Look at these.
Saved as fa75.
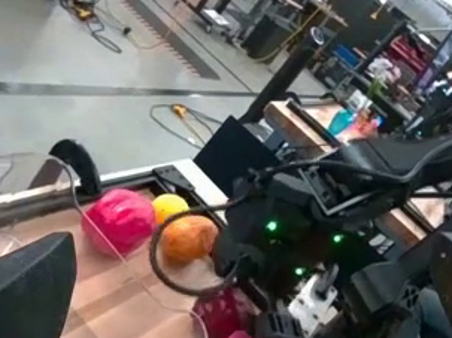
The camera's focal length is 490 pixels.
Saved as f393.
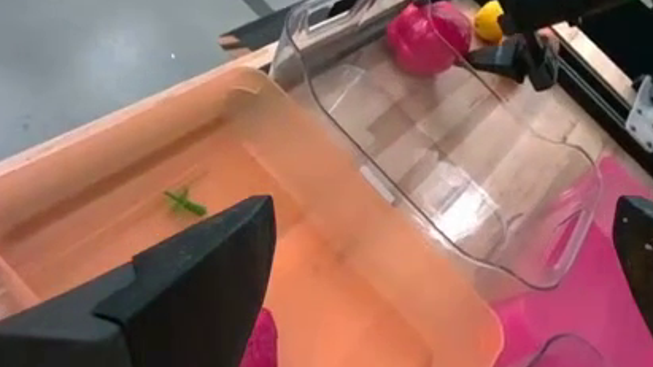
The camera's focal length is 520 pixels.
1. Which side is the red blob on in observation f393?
Right
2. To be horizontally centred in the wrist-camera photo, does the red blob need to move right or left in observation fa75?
Right
